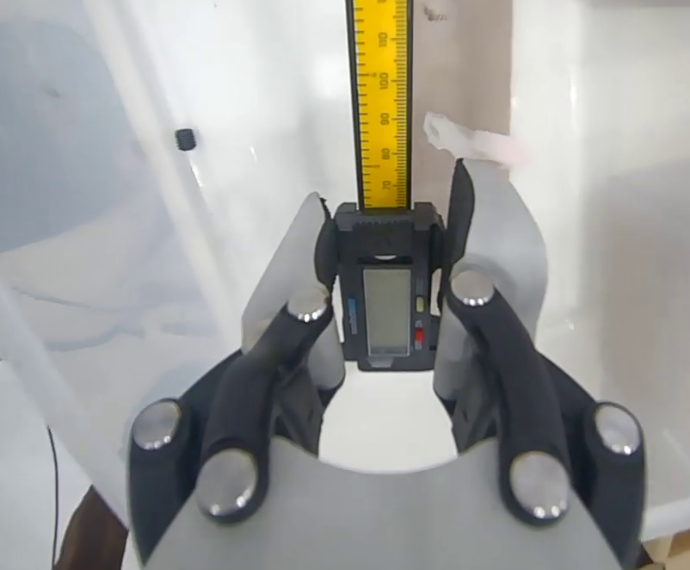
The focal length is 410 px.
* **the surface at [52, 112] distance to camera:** 12.4 centimeters
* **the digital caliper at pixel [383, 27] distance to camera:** 8.5 centimeters
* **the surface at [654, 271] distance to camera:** 14.6 centimeters
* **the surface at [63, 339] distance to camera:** 11.3 centimeters
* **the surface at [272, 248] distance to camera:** 19.5 centimeters
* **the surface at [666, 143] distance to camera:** 11.9 centimeters
